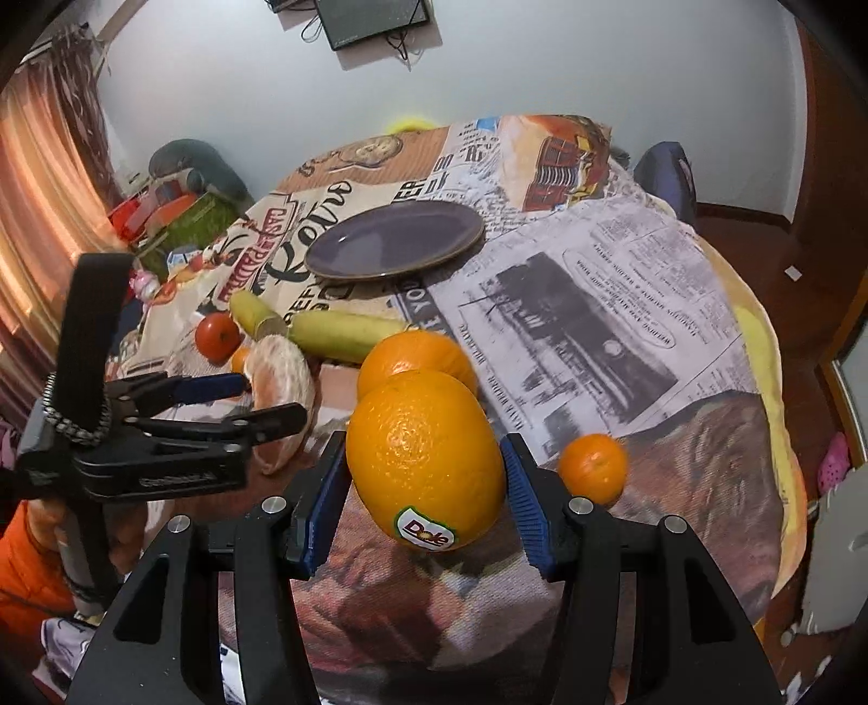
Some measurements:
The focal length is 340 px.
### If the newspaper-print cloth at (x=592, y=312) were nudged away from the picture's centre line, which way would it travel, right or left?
right

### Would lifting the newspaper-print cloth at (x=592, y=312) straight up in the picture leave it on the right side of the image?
yes

